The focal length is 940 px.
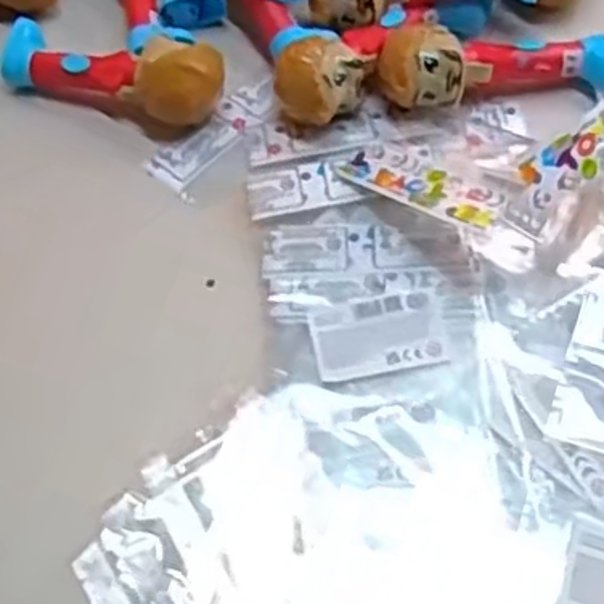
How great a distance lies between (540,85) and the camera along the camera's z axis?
499 mm

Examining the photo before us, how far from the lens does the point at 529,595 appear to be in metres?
0.37

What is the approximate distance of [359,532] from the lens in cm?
38.4

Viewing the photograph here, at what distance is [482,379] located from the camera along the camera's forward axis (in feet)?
1.35

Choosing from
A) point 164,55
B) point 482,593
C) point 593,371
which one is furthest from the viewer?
point 164,55

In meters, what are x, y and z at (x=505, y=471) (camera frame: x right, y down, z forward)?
(0.084, 0.069, 0.391)

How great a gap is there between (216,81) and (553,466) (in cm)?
25.0

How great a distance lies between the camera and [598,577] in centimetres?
36.9

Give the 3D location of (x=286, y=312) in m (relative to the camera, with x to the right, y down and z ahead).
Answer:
(-0.007, 0.004, 0.435)

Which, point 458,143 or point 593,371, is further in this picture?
point 458,143

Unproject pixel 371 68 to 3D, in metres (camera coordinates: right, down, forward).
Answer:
(0.037, -0.123, 0.484)

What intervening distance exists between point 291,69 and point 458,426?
197 millimetres

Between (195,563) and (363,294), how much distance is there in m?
0.14

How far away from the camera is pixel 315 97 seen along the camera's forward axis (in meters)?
0.47

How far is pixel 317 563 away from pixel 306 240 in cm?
15.1

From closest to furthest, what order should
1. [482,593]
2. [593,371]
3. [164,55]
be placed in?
[482,593] → [593,371] → [164,55]

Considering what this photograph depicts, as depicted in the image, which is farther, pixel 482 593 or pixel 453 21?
pixel 453 21

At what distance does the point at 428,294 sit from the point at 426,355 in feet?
0.10

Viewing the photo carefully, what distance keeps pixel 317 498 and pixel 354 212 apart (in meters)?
0.14

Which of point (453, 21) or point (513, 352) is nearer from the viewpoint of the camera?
point (513, 352)

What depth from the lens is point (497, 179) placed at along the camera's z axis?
0.47 metres

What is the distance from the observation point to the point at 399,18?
0.51 metres

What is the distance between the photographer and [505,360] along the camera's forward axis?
1.357ft
